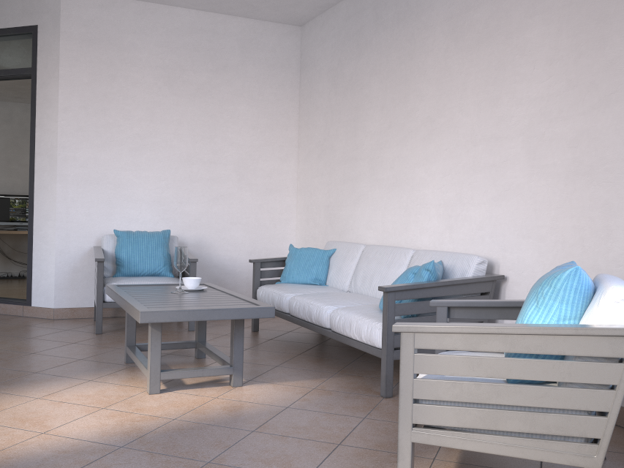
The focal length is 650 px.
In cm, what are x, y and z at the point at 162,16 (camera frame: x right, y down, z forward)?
(-139, -202, 600)

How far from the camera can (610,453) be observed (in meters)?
2.74

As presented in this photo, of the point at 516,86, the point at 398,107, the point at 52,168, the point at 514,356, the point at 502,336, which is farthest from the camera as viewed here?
the point at 52,168

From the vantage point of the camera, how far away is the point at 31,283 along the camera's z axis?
577 cm

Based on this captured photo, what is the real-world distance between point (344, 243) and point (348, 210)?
0.45 metres

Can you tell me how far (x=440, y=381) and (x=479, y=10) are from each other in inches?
108

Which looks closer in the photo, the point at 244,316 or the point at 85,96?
the point at 244,316

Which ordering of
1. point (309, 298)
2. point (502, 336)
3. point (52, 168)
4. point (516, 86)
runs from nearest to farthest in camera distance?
point (502, 336), point (516, 86), point (309, 298), point (52, 168)

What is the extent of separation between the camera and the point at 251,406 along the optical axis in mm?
3265

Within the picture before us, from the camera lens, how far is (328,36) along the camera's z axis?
6.00 m

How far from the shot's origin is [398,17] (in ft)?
16.1

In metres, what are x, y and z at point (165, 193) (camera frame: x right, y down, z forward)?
(-1.37, -0.38, 6.07)

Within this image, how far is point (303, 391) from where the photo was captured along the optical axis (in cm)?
357

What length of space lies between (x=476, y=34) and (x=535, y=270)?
1552 millimetres

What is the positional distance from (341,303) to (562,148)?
167 cm

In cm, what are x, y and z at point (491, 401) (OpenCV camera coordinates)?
(58, 54, 211)

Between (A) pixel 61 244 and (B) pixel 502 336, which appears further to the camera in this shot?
(A) pixel 61 244

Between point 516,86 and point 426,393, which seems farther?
point 516,86

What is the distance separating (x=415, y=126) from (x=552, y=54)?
4.36 ft

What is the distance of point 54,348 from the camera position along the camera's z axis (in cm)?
450

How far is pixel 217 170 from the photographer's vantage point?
627cm

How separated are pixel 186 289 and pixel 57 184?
2261mm

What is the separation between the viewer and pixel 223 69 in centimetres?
626
